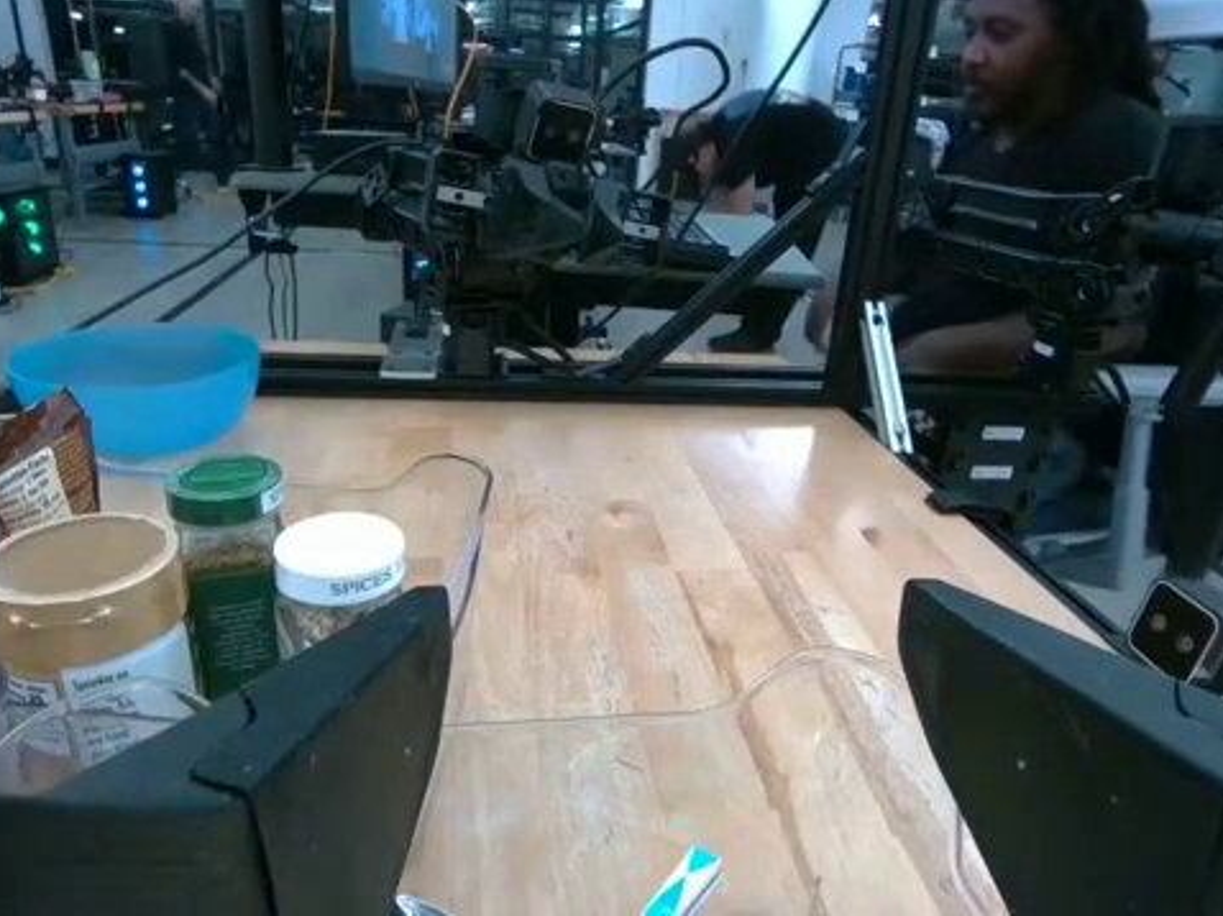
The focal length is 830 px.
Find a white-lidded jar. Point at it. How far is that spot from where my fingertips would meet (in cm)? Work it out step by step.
Where the fingertips would meet: at (669, 609), depth ~ 11.0 cm
White-lidded jar: at (339, 553), depth ~ 28.2 cm
Ahead = object depth - fingertip depth = 28.2 - 11.0 = 17.2 cm
Right of the fingertips ~ -9.6 cm
Down from the fingertips ~ 1.1 cm
Distance = sqrt(ahead**2 + right**2 + down**2) = sqrt(17.2**2 + (-9.6)**2 + 1.1**2) = 19.7 cm
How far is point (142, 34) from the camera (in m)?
4.596
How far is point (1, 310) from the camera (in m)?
3.710
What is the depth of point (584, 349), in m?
0.876
